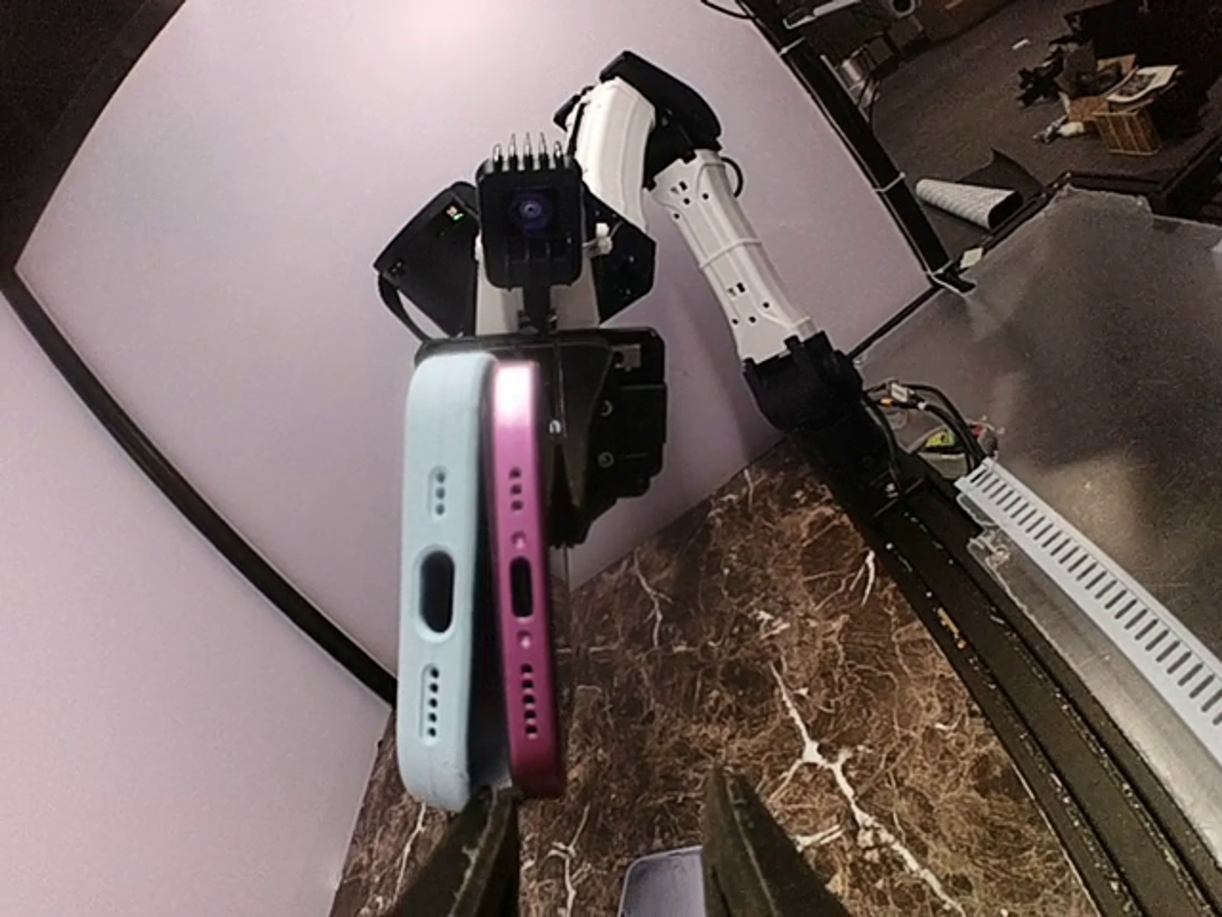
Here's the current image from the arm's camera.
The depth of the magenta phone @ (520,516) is 0.09 m.
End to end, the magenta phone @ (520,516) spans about 0.06 m.
